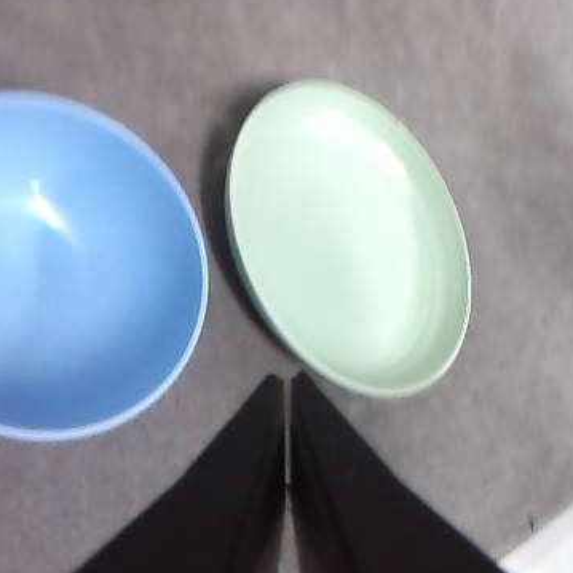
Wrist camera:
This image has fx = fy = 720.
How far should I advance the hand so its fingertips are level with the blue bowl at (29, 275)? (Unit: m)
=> 0.188 m from the fingertips.
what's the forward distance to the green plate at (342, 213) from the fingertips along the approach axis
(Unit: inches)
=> 13.1 in in the pointing direction.
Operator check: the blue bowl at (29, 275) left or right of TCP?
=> Left, I think.
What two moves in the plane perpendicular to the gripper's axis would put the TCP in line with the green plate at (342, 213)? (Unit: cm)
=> The gripper should go 3.4 cm right and 8.7 cm down.
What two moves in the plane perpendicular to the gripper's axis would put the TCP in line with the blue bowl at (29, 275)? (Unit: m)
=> Aligning the claw with the blue bowl at (29, 275) in the gripper's own frame takes 0.116 m left and 0.064 m down.
